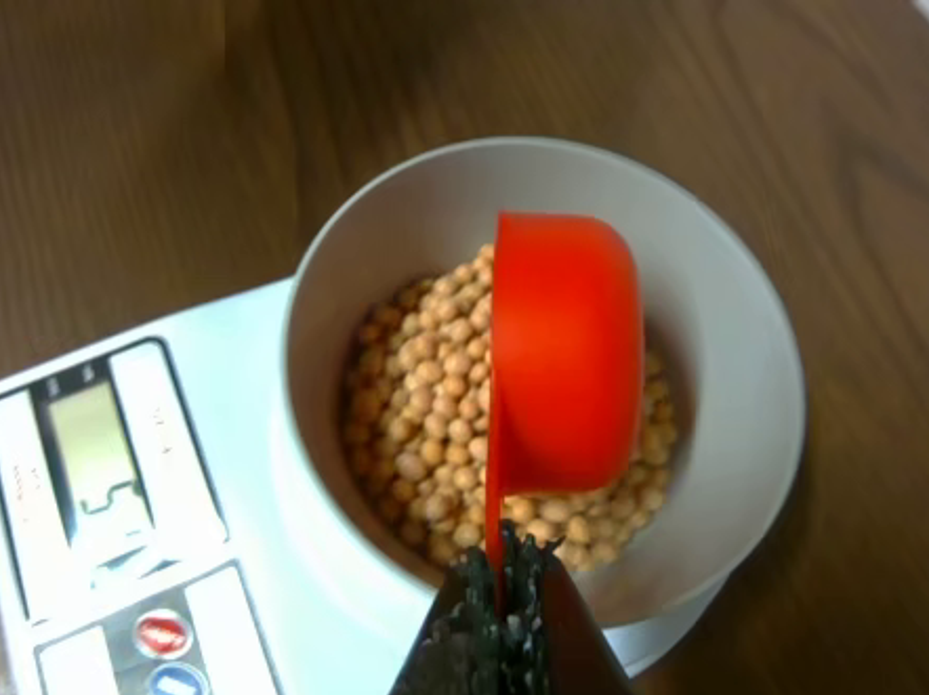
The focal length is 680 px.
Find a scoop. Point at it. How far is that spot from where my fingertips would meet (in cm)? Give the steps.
Where the fingertips would meet: at (485, 624), depth ≈ 9.5 cm
Scoop: at (566, 313), depth ≈ 12.7 cm
Forward = object depth − fingertip depth = 12.7 − 9.5 = 3.2 cm
Right of the fingertips ≈ 1.5 cm
Down from the fingertips ≈ -4.6 cm
Distance = √(forward² + right² + down²) = √(3.2² + 1.5² + (-4.6)²) = 5.8 cm
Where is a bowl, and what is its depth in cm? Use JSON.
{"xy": [413, 227], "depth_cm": 18.1}
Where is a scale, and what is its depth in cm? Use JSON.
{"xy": [211, 616], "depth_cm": 18.2}
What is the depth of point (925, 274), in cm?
29.1
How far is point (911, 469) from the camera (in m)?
0.253
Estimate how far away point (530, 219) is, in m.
0.143
